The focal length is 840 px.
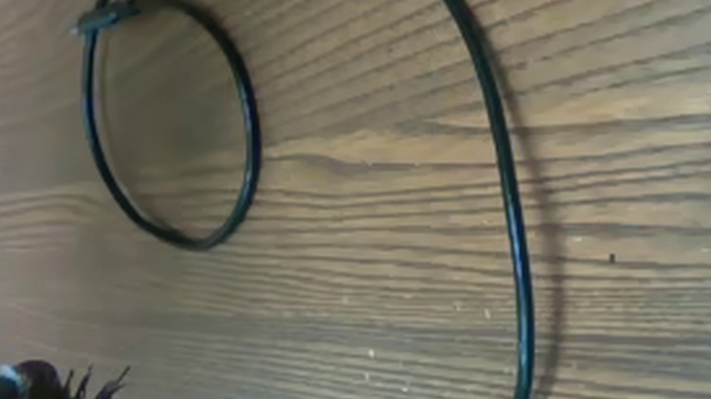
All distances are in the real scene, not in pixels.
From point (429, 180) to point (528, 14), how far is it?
0.072 metres

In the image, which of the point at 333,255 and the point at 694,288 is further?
the point at 333,255

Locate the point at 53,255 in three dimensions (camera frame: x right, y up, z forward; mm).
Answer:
(-170, -30, 531)

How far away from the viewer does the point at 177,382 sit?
45.1cm

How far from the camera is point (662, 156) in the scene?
0.740 feet

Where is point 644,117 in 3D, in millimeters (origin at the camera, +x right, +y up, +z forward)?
(82, 23, 227)

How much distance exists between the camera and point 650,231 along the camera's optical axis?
0.767 ft

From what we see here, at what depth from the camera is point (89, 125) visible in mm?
464

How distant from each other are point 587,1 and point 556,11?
0.011 meters

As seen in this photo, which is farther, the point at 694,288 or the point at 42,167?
the point at 42,167

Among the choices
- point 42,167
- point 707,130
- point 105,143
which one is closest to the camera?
point 707,130

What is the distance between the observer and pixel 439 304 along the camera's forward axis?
0.996 feet

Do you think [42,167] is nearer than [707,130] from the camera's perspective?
No

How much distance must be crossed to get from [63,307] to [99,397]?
0.057 m

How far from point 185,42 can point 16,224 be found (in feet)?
0.754

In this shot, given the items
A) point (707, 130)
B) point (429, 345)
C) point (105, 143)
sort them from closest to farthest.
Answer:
point (707, 130) < point (429, 345) < point (105, 143)

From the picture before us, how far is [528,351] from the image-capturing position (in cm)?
27.2

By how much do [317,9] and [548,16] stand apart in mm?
105

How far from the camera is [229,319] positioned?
406 millimetres

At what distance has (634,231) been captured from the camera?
237 mm

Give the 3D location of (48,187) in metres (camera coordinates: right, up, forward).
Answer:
(-0.170, 0.009, 0.518)

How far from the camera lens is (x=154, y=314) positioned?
0.456 m

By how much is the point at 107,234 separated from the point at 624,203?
31.3 centimetres
